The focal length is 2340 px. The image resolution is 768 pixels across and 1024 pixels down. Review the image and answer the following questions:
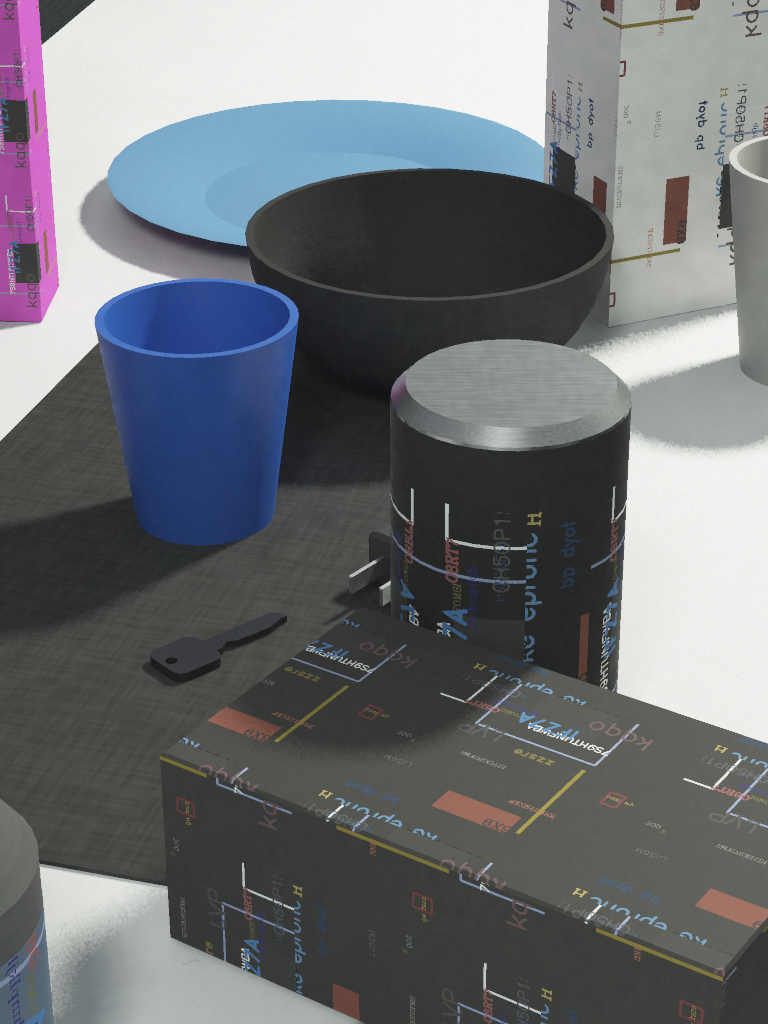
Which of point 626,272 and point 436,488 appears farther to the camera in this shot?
point 626,272

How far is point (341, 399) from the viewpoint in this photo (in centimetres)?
92.0

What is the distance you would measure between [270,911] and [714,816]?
0.377 ft

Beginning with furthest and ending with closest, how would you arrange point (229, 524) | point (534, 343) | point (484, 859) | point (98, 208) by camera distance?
1. point (98, 208)
2. point (229, 524)
3. point (534, 343)
4. point (484, 859)

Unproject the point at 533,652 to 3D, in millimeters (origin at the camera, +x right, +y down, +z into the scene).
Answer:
(41, 39, 643)

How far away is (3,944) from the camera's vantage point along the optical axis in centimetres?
49.2

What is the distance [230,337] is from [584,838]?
1.065 feet

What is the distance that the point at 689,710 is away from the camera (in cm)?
72.1

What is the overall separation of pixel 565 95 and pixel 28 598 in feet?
1.126

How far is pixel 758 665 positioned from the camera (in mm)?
744

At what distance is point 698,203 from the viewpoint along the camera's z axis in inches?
38.42

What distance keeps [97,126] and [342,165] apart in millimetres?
149

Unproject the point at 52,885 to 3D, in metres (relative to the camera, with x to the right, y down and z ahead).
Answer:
(-0.091, 0.103, 0.643)

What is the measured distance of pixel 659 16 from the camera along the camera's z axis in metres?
0.929

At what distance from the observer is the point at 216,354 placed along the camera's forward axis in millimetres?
771

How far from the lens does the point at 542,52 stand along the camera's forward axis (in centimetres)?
133.8

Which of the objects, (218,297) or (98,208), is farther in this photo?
(98,208)
